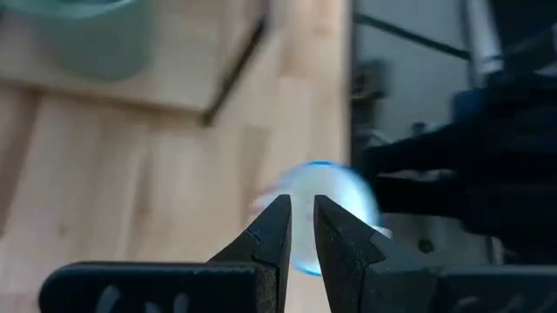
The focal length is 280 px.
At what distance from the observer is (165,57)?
24.7cm

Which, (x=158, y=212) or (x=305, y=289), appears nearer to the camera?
(x=158, y=212)

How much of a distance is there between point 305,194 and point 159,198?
0.473 ft

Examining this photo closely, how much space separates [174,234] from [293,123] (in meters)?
0.175

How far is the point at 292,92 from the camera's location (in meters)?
0.341

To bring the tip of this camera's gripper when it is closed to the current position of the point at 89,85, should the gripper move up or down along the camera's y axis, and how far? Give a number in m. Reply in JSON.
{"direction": "up", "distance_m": 0.077}

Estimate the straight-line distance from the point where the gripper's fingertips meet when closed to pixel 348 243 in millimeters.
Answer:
41

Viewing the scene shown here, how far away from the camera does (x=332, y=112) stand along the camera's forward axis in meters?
0.356

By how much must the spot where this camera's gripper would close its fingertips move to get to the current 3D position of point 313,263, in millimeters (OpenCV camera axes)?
(13, 54, 87)

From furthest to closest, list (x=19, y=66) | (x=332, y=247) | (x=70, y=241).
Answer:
(x=70, y=241) → (x=19, y=66) → (x=332, y=247)

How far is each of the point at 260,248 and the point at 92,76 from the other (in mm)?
227

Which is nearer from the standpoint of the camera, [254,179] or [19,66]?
[19,66]

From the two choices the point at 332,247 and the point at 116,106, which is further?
the point at 116,106

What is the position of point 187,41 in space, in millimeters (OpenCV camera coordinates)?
(-85, -108, 257)

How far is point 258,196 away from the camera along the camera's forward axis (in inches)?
11.87

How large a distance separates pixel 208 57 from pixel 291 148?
13.2cm

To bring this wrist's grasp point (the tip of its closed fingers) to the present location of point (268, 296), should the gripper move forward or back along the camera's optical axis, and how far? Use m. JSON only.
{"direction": "back", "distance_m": 0.069}

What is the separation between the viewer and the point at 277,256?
0.201 feet

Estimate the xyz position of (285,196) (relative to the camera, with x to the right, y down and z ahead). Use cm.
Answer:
(0.2, 1.4, 10.4)

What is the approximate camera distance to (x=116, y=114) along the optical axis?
0.873 ft

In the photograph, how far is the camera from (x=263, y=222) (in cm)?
7.9

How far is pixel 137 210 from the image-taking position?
257mm

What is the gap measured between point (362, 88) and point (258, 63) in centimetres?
12.7

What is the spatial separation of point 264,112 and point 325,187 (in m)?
0.138

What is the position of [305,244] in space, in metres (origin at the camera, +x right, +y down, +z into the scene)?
(0.017, 0.061, 0.200)

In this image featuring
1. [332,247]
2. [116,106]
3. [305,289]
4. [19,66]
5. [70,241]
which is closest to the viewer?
[332,247]

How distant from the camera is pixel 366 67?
341 millimetres
